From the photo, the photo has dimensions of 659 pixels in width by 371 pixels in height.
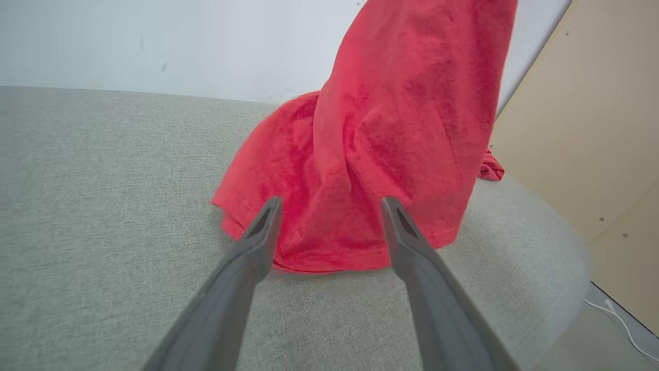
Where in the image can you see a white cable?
(626, 327)

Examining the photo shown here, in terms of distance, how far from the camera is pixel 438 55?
6.29 inches

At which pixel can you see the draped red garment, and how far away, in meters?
(380, 155), 0.182 meters

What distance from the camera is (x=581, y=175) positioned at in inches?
32.02

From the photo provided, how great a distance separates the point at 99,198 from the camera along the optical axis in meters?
0.179

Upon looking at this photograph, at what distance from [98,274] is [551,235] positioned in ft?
1.792

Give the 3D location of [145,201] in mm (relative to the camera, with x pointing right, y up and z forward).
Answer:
(-144, -4, 189)

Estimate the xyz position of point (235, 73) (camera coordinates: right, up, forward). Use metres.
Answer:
(-0.194, 0.248, 0.495)

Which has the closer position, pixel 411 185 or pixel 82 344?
pixel 82 344

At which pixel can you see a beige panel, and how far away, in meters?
(592, 128), 0.771 meters

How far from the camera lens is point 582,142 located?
79.7cm

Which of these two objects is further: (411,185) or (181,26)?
(181,26)

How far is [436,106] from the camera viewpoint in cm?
17.3

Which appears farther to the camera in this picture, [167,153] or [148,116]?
[148,116]

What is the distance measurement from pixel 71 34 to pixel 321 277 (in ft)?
1.696

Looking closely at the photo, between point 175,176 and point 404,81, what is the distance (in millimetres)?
204

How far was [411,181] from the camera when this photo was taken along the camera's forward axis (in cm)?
18.7

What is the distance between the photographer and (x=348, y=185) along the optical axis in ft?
0.585

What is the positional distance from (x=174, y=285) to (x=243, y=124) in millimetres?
229

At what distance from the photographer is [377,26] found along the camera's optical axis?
0.178 meters
